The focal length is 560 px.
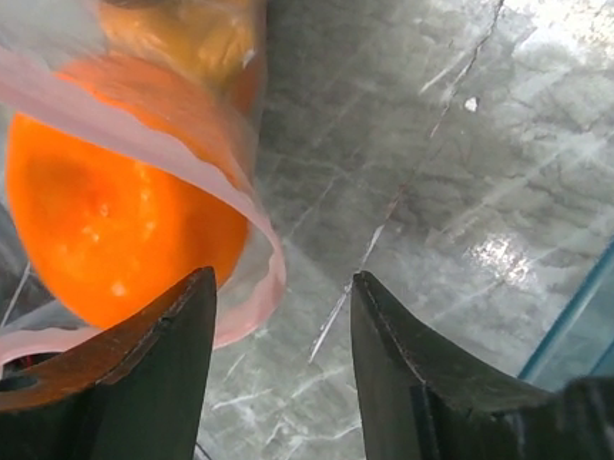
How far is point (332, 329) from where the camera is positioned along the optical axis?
10.87 inches

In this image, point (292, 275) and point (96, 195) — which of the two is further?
point (292, 275)

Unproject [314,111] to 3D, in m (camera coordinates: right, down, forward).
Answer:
(0.003, -0.057, 0.268)

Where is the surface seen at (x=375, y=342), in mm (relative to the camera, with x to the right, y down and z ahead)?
(12, 20, 100)

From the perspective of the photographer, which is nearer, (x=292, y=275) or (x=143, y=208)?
(x=143, y=208)

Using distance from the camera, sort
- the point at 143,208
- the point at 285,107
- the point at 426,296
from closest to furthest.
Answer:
the point at 143,208
the point at 426,296
the point at 285,107

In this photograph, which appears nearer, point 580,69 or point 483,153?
point 580,69

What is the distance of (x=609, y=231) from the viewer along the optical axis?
0.650 ft

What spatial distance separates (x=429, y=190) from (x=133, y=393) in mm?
179

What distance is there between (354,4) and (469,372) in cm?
20.7

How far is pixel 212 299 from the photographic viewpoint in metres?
0.146

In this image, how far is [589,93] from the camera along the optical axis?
0.645 feet

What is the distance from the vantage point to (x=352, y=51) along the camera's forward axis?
25.1cm

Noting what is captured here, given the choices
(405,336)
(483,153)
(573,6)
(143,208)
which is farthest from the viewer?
(483,153)

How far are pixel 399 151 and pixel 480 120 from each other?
3.8 cm

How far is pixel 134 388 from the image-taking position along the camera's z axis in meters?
0.082

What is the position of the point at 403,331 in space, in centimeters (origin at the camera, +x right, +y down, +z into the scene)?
(1.7, 1.8, 10.0)

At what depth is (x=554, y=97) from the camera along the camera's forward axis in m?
0.204

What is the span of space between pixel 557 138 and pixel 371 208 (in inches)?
3.32

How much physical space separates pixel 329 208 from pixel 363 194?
0.067 ft

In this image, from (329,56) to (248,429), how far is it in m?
0.208

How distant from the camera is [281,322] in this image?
0.296m

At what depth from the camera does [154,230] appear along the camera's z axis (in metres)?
0.154
